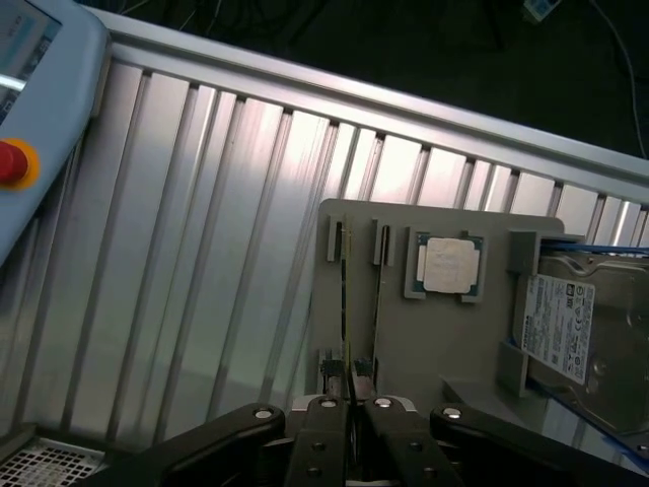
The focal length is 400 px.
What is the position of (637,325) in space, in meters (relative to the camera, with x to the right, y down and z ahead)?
(0.165, 0.040, 0.208)

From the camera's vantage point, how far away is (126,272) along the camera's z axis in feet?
1.087

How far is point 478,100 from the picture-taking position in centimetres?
116.3

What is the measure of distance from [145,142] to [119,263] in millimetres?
103

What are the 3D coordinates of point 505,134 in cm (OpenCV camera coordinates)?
(15.5, -9.7, 33.7)

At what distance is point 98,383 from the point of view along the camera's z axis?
1.096ft

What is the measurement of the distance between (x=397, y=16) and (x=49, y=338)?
3.902 ft

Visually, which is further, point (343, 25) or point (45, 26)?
point (343, 25)

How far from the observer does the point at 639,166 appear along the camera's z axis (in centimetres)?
34.1

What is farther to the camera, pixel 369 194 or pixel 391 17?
pixel 391 17

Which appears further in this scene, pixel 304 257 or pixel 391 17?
pixel 391 17

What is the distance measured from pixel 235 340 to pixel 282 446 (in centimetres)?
25.0

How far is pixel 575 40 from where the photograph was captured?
3.901 feet

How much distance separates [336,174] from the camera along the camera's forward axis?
335 millimetres

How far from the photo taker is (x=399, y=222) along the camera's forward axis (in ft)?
1.084

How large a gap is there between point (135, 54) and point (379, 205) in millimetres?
236

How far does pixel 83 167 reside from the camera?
1.072 feet

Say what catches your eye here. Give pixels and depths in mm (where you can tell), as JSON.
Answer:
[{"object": "red button", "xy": [9, 163]}, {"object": "hard drive", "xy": [569, 326], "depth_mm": 259}, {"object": "tray", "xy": [426, 344], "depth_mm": 334}, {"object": "CPU chip", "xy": [449, 266], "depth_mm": 320}, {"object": "teach pendant", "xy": [46, 112], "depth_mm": 288}, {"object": "ram", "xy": [347, 304]}]
